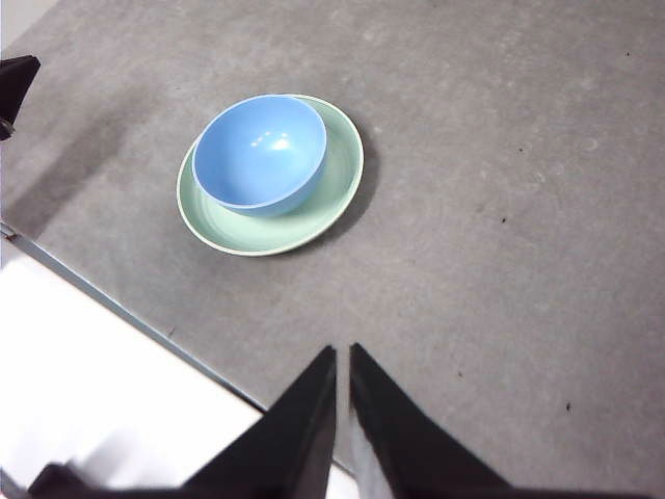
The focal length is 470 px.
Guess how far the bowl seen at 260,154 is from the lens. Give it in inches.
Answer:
19.9 in
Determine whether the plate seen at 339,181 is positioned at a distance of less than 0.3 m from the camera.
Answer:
No
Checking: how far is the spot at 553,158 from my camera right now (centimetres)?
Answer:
45.4 cm
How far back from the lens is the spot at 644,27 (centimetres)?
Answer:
50.6 cm
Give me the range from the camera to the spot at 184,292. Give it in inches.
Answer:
18.3 in
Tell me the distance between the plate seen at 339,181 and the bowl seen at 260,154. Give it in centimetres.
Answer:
9.4 cm
